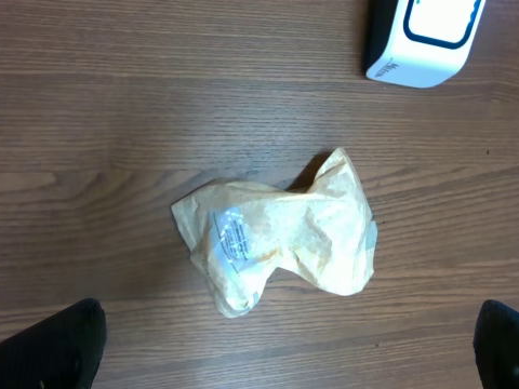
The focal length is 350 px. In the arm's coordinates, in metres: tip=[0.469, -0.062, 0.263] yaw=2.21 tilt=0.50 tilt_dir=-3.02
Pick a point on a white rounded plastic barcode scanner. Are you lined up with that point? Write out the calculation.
White rounded plastic barcode scanner: at (424, 28)
Where the gripper would land: (218, 225)
Offset right in the image ≈ 0.185 m
Offset up in the image ≈ 0.184 m
Image right, in the arm's axes = (cos(yaw), sin(yaw)) = (cos(2.21), sin(2.21)) = (-0.597, 0.803)
Image up, in the arm's axes = (-sin(yaw), cos(yaw)) = (-0.803, -0.597)
Move = offset right × image right + offset up × image up = 0.185 × (-0.597, 0.803) + 0.184 × (-0.803, -0.597) = (-0.258, 0.039) m
New position = tip + move = (0.469, -0.062) + (-0.258, 0.039) = (0.211, -0.023) m
Length of the move = √((-0.258)² + 0.039²) = 0.261 m
Lined up (within 0.02 m)? 0.261 ≥ 0.02, so no
